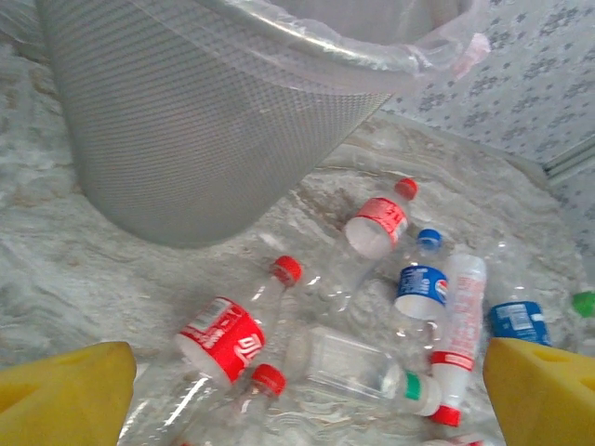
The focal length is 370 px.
(1) Pixel column 138, row 192 and pixel column 322, row 207: which one is nearer to the camera? Return JSON.
Solution: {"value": "pixel column 138, row 192"}
(2) What's the distance from my viewpoint to pixel column 375, row 32, in inches? Return JSON.
Solution: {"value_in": 10}
(3) Which of pixel column 120, row 276 and pixel column 174, row 177 is at the greater distance from the camera? Return JSON.
Solution: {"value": "pixel column 120, row 276"}
(4) How long would a straight line from pixel column 322, row 207 to pixel column 375, row 32 be, in inches? Return JSON.
Solution: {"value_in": 10}
(5) So how far away from us is pixel column 500, row 182 in this picture, in inches? Return JSON.
Solution: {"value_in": 28}
(6) What's the distance from my viewpoint to pixel column 208, row 380, in inches? Return JSON.
Solution: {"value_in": 12}
